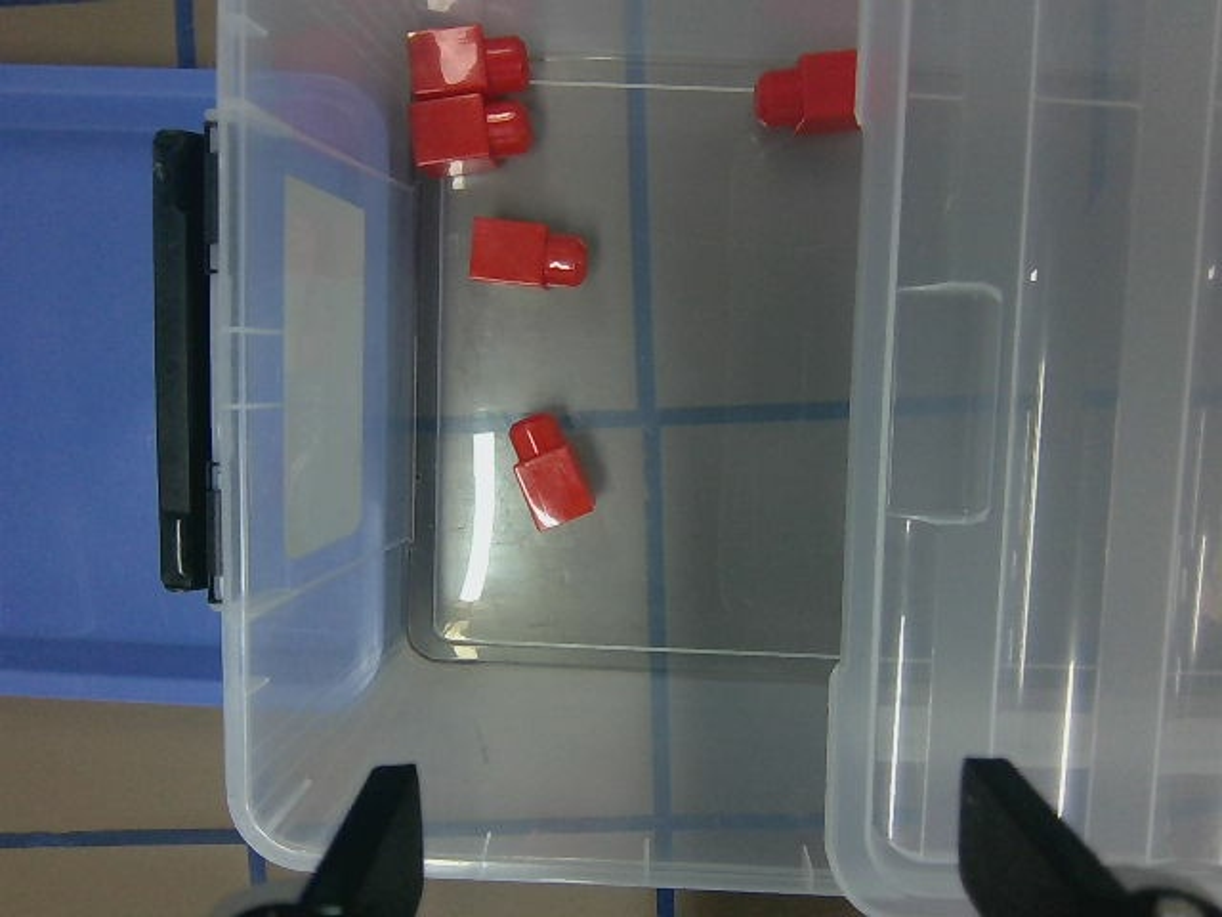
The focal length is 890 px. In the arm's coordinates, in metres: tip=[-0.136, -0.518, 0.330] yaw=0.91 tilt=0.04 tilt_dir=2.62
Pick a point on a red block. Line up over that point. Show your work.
Red block: pixel (554, 486)
Spot straight below the gripper: (647, 522)
Offset right in the image ~ -0.047 m
Offset up in the image ~ 0.025 m
Image right, in the arm's axes = (cos(yaw), sin(yaw)) = (cos(0.91), sin(0.91)) = (0.614, 0.790)
Image up, in the arm's axes = (-sin(yaw), cos(yaw)) = (-0.790, 0.614)
Move = offset right * image right + offset up * image up = -0.047 * (0.614, 0.790) + 0.025 * (-0.790, 0.614) = (-0.049, -0.022) m
Goal = tip + move = (-0.136, -0.518) + (-0.049, -0.022) = (-0.185, -0.540) m
Distance to move = sqrt((-0.049)**2 + (-0.022)**2) = 0.054 m
Lined up before the move (within 0.02 m)? 0.054 >= 0.02, so no
